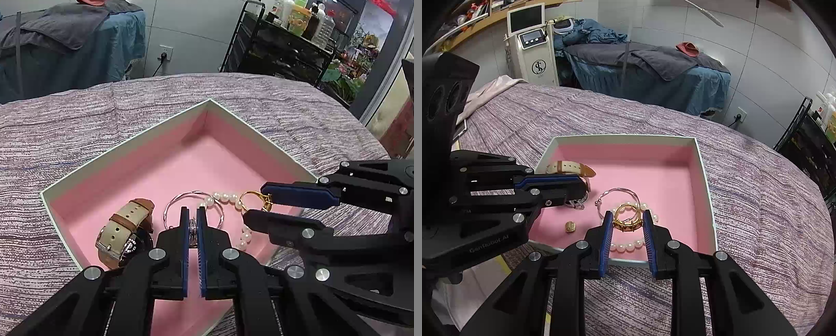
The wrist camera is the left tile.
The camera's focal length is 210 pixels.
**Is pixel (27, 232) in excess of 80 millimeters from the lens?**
Yes.

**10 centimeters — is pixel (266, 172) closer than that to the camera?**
No.

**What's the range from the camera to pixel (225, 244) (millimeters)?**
Depth: 95 millimeters.

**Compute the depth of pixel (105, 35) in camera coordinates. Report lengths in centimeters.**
I'd estimate 54.1 centimeters.

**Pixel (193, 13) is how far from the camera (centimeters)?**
I'd say 96.4 centimeters.

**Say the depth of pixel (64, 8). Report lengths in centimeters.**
Close to 44.9 centimeters.

